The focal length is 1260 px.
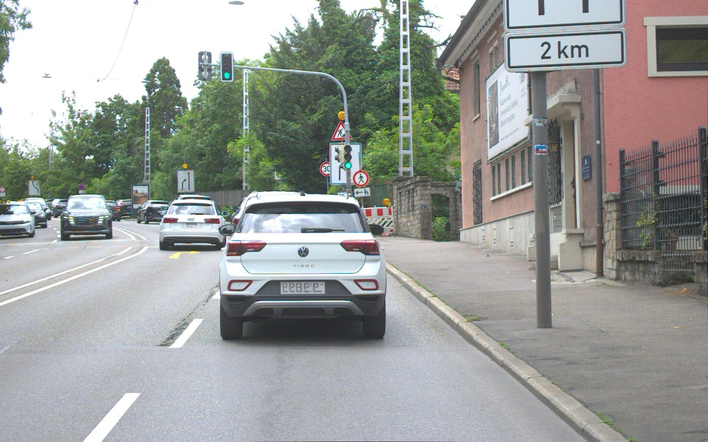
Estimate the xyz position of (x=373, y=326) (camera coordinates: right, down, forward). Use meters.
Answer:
(0.22, 1.13, 13.06)

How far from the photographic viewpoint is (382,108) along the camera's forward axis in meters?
54.0

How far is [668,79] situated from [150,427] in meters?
14.0

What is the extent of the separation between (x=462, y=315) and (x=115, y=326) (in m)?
4.13

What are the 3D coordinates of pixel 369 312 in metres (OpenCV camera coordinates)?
(0.17, 0.95, 12.48)

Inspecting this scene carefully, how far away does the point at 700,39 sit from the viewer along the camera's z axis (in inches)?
804

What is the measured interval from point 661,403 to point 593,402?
1.59 feet

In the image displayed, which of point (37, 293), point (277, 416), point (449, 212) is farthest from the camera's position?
point (449, 212)

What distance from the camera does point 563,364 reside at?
10.7 m

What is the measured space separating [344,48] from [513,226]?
2594 cm

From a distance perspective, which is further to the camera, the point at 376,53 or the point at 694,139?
the point at 376,53

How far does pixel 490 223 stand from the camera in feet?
116

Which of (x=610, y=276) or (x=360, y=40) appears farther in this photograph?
(x=360, y=40)

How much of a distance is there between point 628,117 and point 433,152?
101 feet

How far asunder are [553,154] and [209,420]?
1760 centimetres

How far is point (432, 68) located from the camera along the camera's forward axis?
182 feet

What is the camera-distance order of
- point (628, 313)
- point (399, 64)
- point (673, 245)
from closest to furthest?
1. point (628, 313)
2. point (673, 245)
3. point (399, 64)

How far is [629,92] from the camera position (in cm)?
2021

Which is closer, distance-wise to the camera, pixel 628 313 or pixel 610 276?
pixel 628 313

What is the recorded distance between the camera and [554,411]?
8.94m

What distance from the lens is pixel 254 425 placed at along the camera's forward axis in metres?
8.40

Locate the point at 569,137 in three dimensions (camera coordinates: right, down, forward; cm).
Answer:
(408, -148, 2367)

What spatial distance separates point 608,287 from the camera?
722 inches
